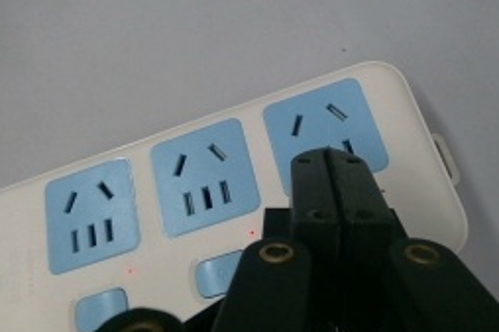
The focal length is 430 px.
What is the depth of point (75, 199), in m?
0.15
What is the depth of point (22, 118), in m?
0.21
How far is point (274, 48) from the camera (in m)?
0.19
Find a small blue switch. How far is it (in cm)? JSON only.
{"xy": [99, 305], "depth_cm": 13.5}
